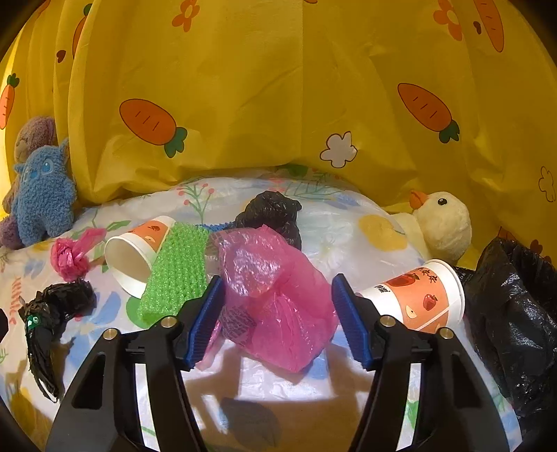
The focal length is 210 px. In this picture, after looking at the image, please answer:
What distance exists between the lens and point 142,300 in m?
0.127

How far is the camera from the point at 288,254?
12.4 centimetres

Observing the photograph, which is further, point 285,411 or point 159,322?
point 285,411

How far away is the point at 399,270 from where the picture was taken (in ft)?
0.735

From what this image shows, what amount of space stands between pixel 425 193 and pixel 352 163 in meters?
0.241

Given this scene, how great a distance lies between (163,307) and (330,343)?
0.432 feet

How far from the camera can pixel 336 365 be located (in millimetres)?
137

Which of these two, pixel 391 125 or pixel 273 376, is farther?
pixel 391 125

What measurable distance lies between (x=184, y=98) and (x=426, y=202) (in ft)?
1.543

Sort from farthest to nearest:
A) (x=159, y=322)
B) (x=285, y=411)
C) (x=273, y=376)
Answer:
(x=273, y=376), (x=285, y=411), (x=159, y=322)

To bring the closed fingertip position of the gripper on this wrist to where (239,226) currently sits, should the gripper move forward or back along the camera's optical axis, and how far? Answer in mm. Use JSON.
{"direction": "forward", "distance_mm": 110}

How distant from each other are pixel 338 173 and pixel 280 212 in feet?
0.614

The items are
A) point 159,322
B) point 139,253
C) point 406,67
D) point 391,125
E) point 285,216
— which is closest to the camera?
point 159,322

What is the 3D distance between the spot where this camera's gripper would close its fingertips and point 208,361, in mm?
88

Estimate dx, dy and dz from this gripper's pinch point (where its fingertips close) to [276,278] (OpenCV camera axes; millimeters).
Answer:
(-1, -10, -19)

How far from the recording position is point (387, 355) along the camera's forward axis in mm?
54

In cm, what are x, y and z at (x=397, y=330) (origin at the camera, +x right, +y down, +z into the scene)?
(4.5, 3.8, 6.4)

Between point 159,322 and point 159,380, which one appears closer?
point 159,380

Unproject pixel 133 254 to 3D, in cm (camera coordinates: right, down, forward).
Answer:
(-14.2, 2.6, 17.7)

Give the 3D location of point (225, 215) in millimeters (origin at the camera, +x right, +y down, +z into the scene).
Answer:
(-79, -18, 322)

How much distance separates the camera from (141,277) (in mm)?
199

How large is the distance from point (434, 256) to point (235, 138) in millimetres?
395

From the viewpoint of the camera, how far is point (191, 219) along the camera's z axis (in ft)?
1.023

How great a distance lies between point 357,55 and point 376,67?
0.052m

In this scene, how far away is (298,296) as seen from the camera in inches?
4.53

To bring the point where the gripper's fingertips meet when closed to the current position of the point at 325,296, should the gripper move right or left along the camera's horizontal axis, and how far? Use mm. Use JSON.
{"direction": "right", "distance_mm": 28}

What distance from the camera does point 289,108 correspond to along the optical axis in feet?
0.895
